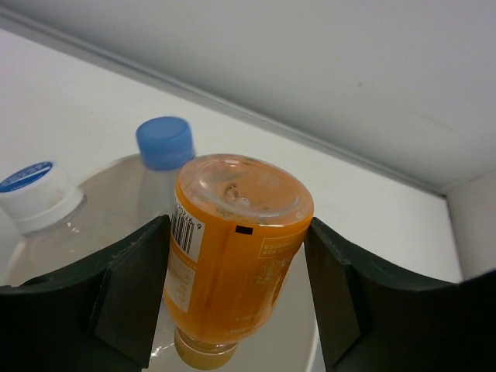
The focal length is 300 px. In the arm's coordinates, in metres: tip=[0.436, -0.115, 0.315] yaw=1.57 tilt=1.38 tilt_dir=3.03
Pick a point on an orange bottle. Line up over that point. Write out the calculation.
Orange bottle: at (232, 248)
Going straight down, the gripper lands at: (237, 224)
Error right in the picture ~ -0.014 m
Error up in the picture ~ -0.021 m
Picture right, in the arm's axes = (cos(yaw), sin(yaw)) = (cos(1.57), sin(1.57)) = (0.001, 1.000)
Picture up, in the arm's axes = (-sin(yaw), cos(yaw)) = (-1.000, 0.001)
Move = error right * picture right + error up * picture up = -0.014 * (0.001, 1.000) + (-0.021) * (-1.000, 0.001) = (0.021, -0.014) m
New position = tip + move = (0.436, -0.115) + (0.021, -0.014) = (0.457, -0.129) m
Distance to move = sqrt(0.021**2 + (-0.014)**2) = 0.025 m
Already lined up (within 0.02 m)? 0.025 >= 0.02, so no
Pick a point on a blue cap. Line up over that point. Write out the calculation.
Blue cap: at (164, 142)
Going straight down, the gripper lands at: (237, 224)
Error right in the picture ~ -0.037 m
Error up in the picture ~ 0.047 m
Picture right, in the arm's axes = (cos(yaw), sin(yaw)) = (cos(1.57), sin(1.57)) = (0.001, 1.000)
Picture up, in the arm's axes = (-sin(yaw), cos(yaw)) = (-1.000, 0.001)
Move = error right * picture right + error up * picture up = -0.037 * (0.001, 1.000) + 0.047 * (-1.000, 0.001) = (-0.047, -0.037) m
New position = tip + move = (0.436, -0.115) + (-0.047, -0.037) = (0.389, -0.152) m
Distance to move = sqrt((-0.047)**2 + (-0.037)**2) = 0.060 m
Already lined up (within 0.02 m)? 0.060 >= 0.02, so no
